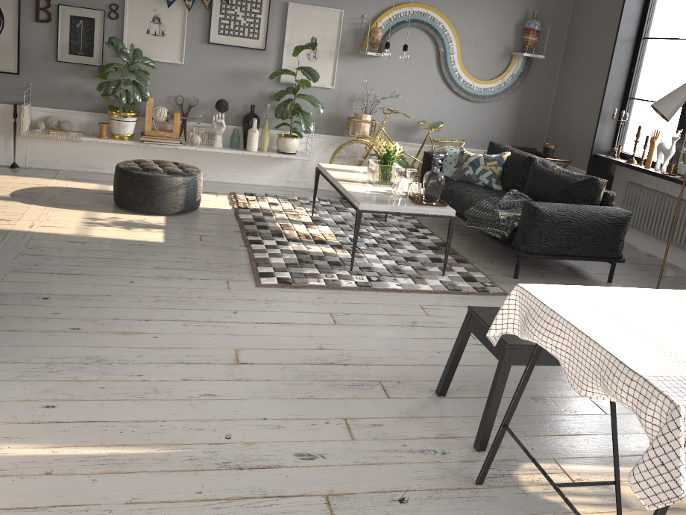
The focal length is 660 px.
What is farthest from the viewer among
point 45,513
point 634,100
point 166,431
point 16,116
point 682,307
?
point 634,100

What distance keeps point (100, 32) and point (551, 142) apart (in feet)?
16.3

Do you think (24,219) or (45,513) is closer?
(45,513)

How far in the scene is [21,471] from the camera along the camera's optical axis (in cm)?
227

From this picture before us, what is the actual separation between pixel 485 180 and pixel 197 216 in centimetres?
268

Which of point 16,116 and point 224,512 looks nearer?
point 224,512

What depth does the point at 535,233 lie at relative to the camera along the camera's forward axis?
15.9 feet

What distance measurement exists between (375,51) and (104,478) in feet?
17.7

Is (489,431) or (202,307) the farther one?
(202,307)

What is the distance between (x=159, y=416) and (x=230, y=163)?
4511 mm

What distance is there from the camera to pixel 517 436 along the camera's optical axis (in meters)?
2.90

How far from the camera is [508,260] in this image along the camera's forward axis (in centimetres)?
547

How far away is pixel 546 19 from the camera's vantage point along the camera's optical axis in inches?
282

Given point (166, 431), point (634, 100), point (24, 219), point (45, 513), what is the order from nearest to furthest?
point (45, 513) → point (166, 431) → point (24, 219) → point (634, 100)

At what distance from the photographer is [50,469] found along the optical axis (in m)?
2.30

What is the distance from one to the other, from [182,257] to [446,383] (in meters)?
2.17

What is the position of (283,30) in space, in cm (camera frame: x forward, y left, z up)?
(655, 60, 230)

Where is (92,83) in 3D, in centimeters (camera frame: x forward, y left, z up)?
(630, 244, 169)

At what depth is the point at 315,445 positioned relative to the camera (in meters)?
2.64

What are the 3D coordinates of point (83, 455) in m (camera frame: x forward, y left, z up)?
(2.39, 0.92, -0.70)

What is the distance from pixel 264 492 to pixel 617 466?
3.84 ft

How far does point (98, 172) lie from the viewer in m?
6.56

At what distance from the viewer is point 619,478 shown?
2.21 m
